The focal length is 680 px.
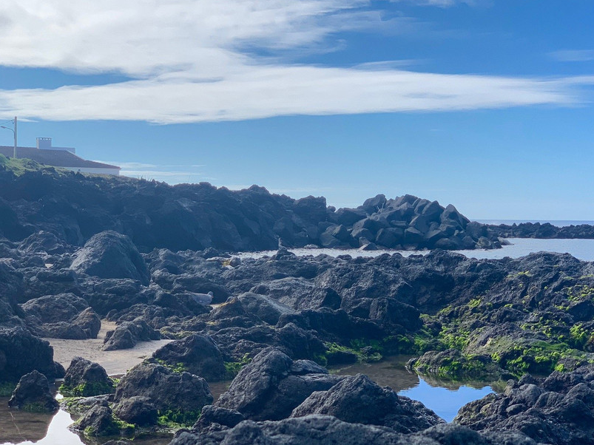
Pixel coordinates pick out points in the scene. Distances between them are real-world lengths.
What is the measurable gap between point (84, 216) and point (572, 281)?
143 feet

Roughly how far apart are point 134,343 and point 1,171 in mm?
44255

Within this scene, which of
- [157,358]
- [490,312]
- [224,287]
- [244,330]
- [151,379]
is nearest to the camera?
[151,379]

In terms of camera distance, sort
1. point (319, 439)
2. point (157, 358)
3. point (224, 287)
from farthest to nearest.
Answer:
point (224, 287), point (157, 358), point (319, 439)

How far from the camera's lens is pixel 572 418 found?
34.9ft

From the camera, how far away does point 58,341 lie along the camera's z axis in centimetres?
1982

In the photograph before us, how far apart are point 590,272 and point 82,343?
17.7 m

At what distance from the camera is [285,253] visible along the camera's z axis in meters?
37.3

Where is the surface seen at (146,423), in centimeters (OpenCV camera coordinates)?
(-270, 359, 1232)

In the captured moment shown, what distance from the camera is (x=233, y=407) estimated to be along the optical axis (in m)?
12.0

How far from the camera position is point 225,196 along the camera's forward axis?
69.7m

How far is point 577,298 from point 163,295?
14.4 meters

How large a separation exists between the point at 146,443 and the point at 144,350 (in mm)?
7767

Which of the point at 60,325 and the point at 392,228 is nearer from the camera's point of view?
the point at 60,325

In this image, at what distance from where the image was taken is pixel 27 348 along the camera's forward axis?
50.3ft

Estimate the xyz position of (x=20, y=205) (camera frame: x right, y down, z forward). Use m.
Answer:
(-21.97, -1.33, 54.68)

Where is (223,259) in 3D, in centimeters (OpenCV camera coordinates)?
(-492, 244, 4555)

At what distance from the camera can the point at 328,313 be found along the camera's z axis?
21.6m

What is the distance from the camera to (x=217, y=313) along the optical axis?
22873 millimetres

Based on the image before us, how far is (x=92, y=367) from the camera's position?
14952 millimetres

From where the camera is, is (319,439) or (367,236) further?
(367,236)

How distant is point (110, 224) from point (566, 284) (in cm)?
4127

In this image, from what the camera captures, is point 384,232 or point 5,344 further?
point 384,232
